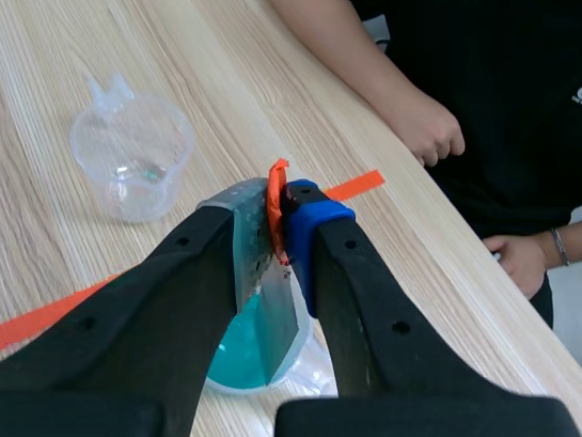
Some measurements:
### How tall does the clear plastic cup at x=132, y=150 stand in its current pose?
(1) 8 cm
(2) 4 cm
1

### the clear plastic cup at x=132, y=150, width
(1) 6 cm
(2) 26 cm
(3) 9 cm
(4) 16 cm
3

